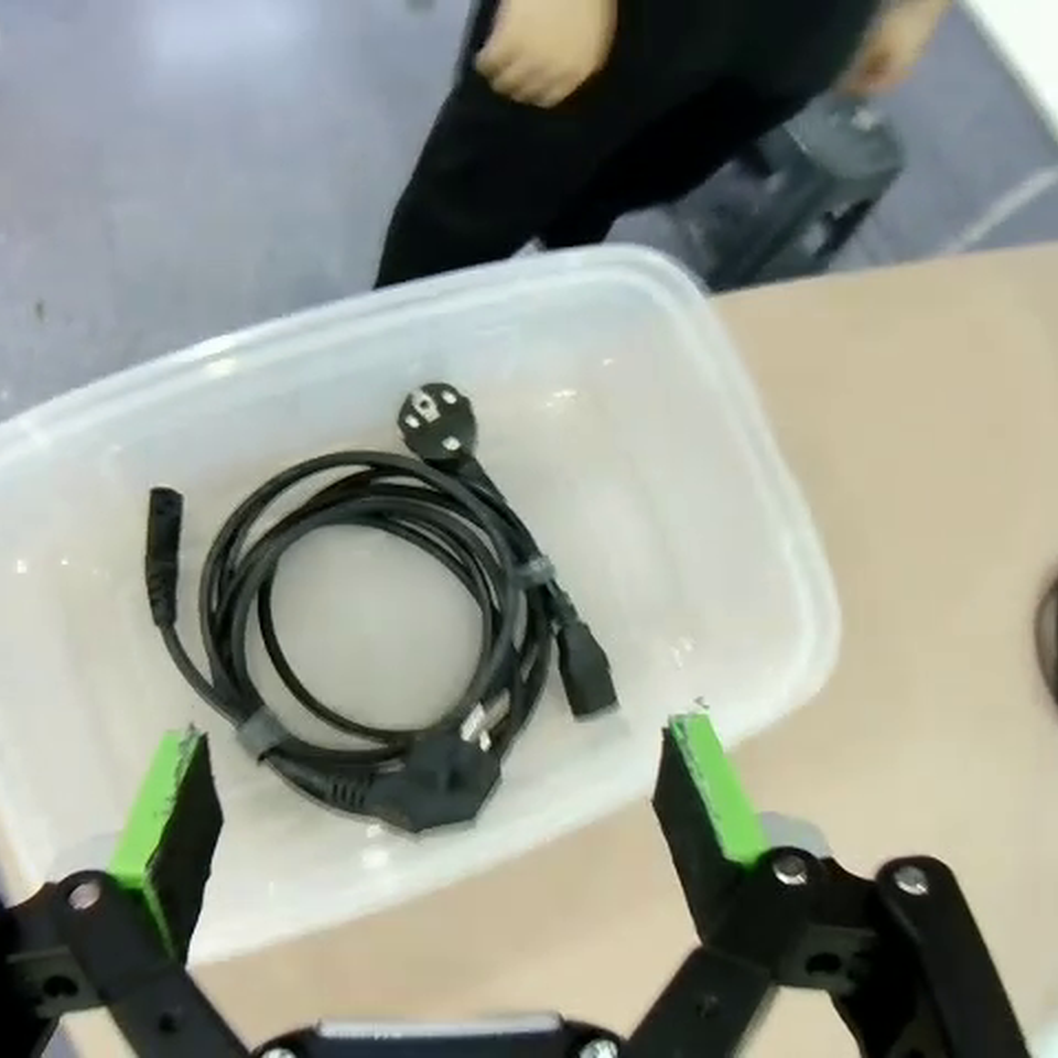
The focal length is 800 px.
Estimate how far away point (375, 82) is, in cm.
149.8
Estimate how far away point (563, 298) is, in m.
0.337
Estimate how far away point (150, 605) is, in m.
0.337
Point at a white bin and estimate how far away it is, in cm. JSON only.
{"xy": [624, 435], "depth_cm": 40.1}
